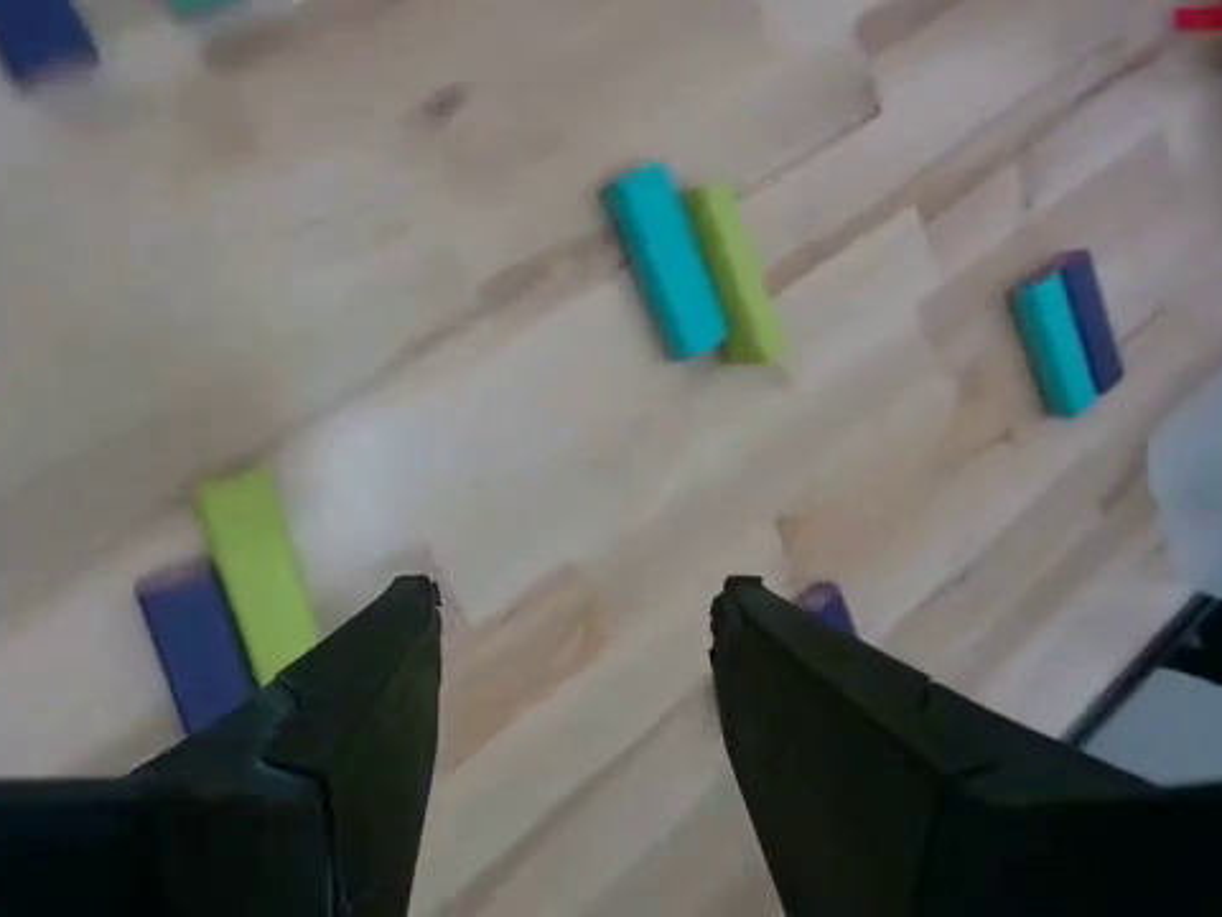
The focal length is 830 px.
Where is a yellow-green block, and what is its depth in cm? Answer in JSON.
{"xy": [238, 505], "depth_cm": 26.5}
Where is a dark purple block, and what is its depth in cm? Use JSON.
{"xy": [1075, 268], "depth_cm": 41.9}
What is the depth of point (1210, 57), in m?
0.472
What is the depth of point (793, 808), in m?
0.081
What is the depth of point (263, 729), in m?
0.065
